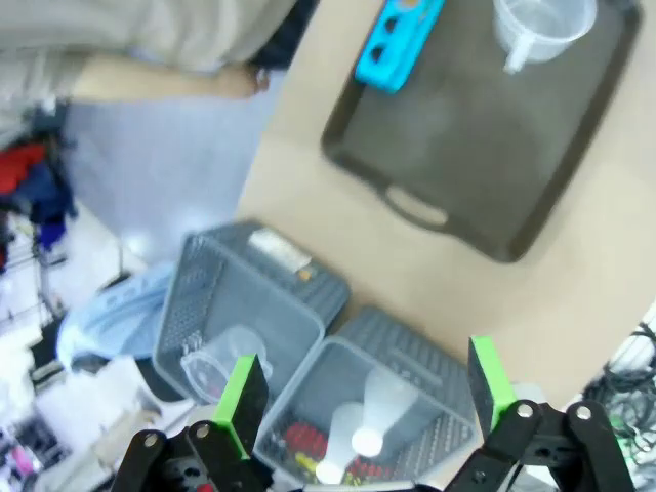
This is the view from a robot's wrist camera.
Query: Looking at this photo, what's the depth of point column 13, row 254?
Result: It's roughly 2768 mm from the lens.
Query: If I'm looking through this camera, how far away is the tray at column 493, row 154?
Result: It's about 404 mm away.
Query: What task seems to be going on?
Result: The gripper seems to be sorting or picking up plastic labware on a table.
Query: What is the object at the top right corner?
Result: It is a clear plastic cup or beaker with a handle.
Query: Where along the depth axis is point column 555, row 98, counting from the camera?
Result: 354 mm or so.
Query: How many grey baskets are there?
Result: There are two grey baskets.
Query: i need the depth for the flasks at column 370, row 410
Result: 476 mm or so.
